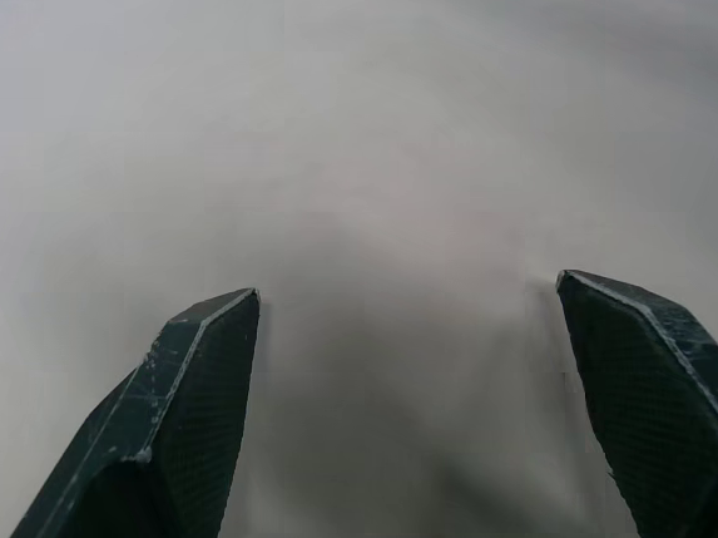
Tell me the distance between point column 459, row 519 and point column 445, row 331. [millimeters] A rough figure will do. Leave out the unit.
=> 36
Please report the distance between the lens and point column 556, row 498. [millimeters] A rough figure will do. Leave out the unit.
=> 87
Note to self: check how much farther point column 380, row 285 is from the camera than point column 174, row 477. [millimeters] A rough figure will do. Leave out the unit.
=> 52
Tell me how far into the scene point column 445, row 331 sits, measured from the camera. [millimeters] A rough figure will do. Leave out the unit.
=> 105
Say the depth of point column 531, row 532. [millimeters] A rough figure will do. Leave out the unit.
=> 85
